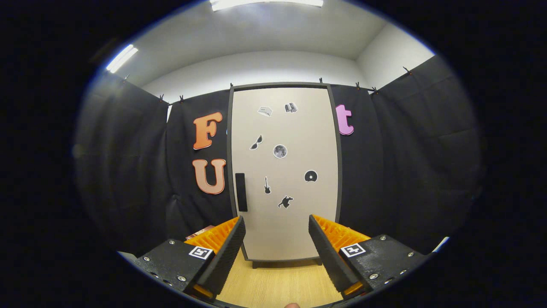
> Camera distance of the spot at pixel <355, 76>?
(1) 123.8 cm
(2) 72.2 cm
1
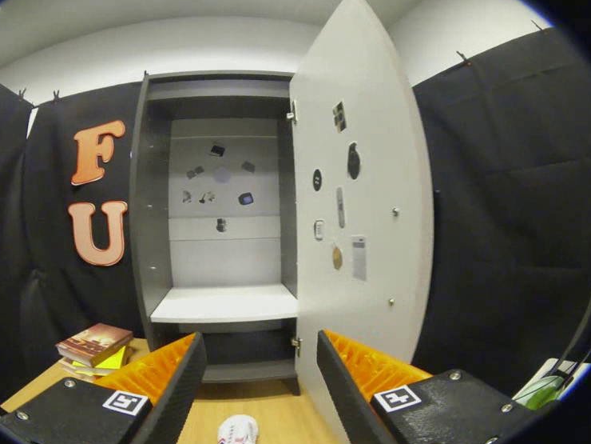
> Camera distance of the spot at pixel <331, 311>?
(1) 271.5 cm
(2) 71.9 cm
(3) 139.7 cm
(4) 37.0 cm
4
